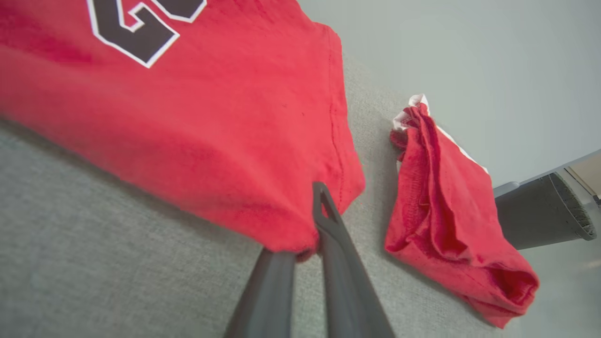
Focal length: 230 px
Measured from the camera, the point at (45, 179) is 10 centimeters away.
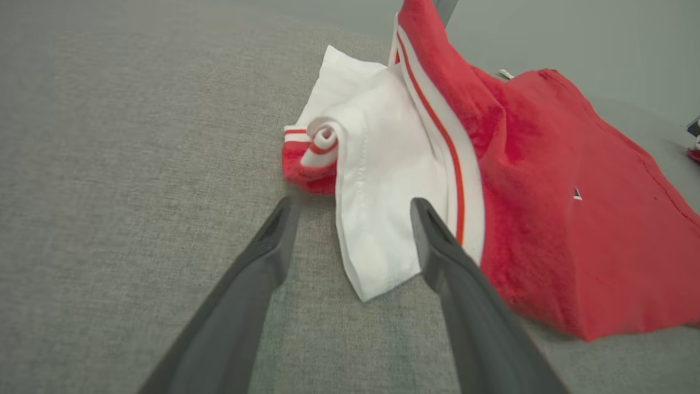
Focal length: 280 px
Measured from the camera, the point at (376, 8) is 57 centimeters away.
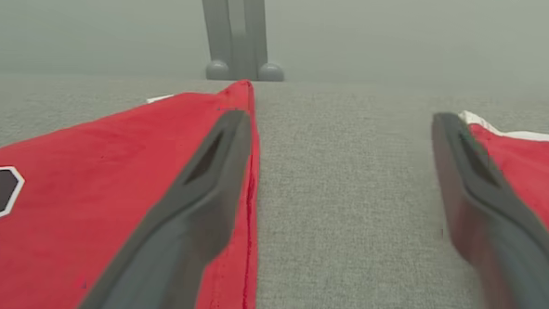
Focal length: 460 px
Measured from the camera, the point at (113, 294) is 7 centimeters away.
